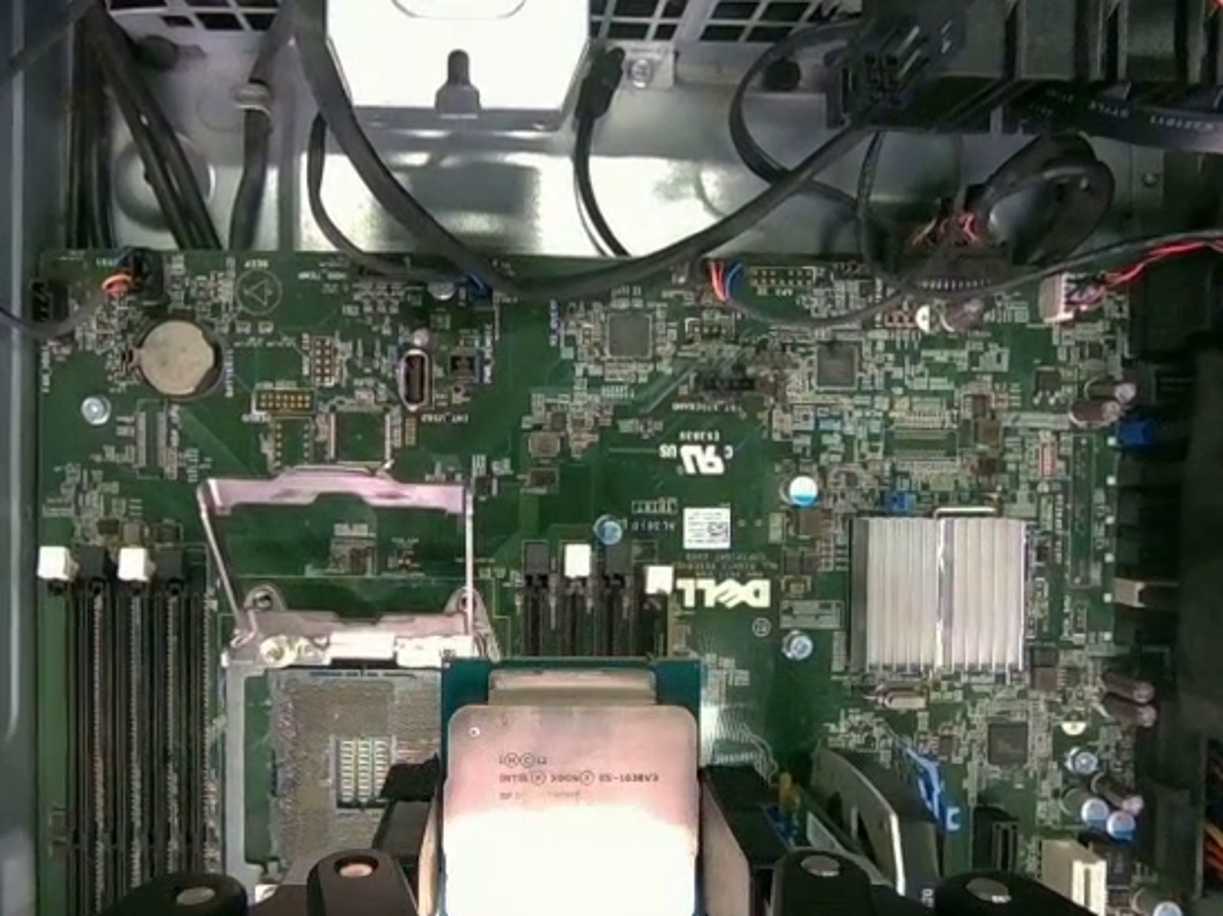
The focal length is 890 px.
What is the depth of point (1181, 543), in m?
0.224
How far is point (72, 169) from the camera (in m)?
0.255
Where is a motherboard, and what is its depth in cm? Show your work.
Location: (715, 487)
Opposite edges: (41, 598), (1110, 578)
Apparent size = sqrt((1110 - 41)^2 + (598 - 578)^2) = 1069 px
Real size ≈ 30.1 cm
Distance from the camera = focal length * real size / apparent size = 890 * 30.1 / 1069 = 25.1 cm
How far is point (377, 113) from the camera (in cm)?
16.6
